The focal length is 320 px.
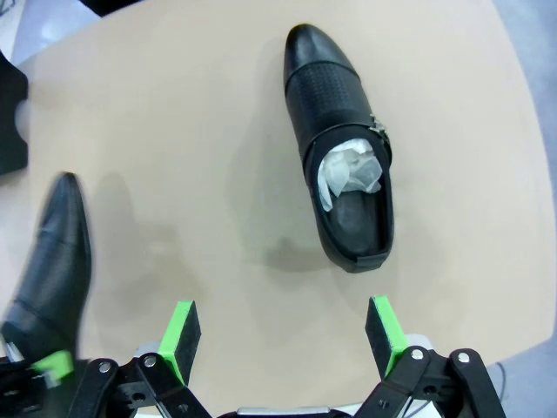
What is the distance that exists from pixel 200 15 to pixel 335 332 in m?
0.43

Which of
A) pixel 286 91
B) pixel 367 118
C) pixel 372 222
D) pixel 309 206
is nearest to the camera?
pixel 367 118

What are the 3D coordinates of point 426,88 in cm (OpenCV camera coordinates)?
(18.0, -15.4, 33.4)

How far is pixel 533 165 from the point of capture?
12.75 inches

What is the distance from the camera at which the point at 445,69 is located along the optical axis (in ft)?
1.09

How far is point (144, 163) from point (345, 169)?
0.24m

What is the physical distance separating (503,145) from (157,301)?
1.572ft

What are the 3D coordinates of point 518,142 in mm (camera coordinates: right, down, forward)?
(317, -97, 325)

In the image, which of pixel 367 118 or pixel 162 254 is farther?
pixel 162 254

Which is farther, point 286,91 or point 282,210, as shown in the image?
point 282,210

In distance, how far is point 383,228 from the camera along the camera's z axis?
0.888 feet

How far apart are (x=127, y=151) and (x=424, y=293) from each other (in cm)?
39.9

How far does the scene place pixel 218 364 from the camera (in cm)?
35.5

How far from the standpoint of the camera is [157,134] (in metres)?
0.36

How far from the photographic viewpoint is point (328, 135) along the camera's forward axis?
25.4 cm

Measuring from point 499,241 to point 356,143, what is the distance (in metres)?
0.24

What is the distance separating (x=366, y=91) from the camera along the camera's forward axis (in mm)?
340

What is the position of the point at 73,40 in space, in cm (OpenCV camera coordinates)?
(-32.3, -27.5, 36.8)

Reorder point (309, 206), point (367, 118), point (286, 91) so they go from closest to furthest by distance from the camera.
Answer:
point (367, 118), point (286, 91), point (309, 206)

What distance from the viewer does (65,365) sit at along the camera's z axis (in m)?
0.23

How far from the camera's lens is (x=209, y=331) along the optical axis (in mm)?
355

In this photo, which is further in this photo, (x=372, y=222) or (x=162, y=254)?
(x=162, y=254)

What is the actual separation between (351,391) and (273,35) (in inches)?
17.72
